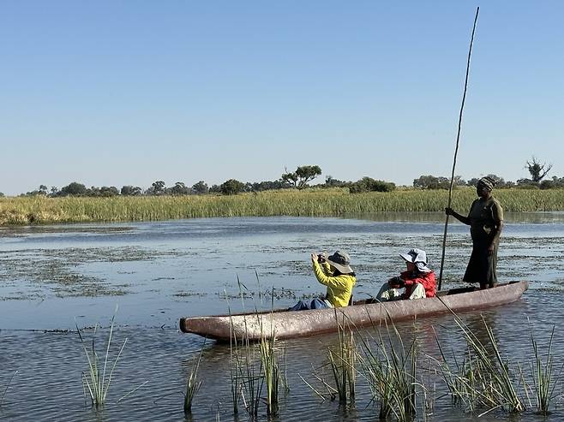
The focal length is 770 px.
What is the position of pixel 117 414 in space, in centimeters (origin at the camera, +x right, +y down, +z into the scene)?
(-136, 168, 635)

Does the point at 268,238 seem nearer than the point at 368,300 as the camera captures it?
No

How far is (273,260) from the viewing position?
59.4ft

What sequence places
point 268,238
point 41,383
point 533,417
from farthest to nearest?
1. point 268,238
2. point 41,383
3. point 533,417

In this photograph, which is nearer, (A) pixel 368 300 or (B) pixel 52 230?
(A) pixel 368 300

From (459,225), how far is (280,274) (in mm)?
17442

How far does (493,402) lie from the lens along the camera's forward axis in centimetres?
588

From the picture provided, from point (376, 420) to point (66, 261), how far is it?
14011 mm

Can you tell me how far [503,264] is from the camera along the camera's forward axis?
16.5 meters

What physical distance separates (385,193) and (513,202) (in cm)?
726

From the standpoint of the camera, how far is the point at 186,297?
41.3 ft

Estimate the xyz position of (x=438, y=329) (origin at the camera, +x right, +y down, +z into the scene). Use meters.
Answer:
(1.96, 1.48, 9.66)

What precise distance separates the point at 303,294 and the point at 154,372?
5.17 m

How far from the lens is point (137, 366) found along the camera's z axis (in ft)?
26.2

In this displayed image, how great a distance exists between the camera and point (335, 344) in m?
8.79

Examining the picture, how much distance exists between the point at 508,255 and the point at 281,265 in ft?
18.6

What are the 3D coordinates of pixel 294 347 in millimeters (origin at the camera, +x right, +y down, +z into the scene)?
(139, 1534, 8602)

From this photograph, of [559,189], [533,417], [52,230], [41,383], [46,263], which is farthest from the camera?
[559,189]

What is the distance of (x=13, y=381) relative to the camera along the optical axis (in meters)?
7.47

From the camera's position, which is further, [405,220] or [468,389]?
[405,220]

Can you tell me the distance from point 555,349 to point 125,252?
14462 millimetres

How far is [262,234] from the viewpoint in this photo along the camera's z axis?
2702 centimetres

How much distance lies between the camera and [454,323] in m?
9.98
